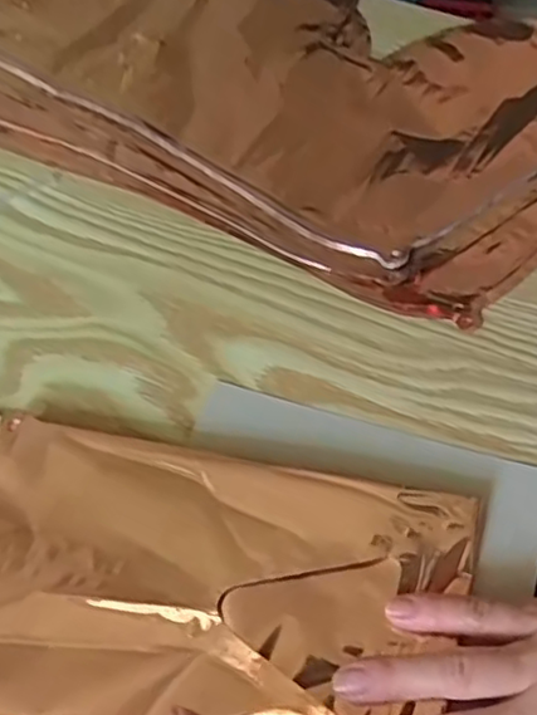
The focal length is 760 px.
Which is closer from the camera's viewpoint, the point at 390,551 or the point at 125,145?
the point at 390,551

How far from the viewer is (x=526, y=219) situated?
0.403 metres

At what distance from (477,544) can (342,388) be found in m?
0.098

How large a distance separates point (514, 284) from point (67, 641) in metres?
0.265

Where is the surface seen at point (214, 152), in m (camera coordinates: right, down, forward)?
(-0.029, -0.116, 0.450)

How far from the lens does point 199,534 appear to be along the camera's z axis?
32.3cm

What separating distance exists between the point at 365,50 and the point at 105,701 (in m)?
0.400

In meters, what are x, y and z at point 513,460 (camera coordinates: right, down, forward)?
(0.110, 0.046, 0.330)

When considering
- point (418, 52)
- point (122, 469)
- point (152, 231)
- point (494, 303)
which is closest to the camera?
point (122, 469)

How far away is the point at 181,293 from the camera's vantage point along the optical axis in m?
0.404

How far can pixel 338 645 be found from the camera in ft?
0.983

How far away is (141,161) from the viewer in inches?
17.86

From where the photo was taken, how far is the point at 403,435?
0.344 metres

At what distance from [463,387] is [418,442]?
3.7 cm

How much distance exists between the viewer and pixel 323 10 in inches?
20.15

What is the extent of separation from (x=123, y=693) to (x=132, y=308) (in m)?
0.186

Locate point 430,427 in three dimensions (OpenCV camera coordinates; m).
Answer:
(0.075, 0.033, 0.344)

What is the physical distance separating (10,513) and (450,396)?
0.200m

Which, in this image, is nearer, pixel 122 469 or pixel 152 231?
pixel 122 469

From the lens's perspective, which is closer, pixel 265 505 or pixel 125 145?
pixel 265 505

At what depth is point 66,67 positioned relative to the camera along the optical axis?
19.46 inches

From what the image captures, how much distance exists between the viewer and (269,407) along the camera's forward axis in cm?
36.2

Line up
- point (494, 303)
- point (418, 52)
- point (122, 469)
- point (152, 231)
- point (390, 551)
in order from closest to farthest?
1. point (390, 551)
2. point (122, 469)
3. point (494, 303)
4. point (152, 231)
5. point (418, 52)
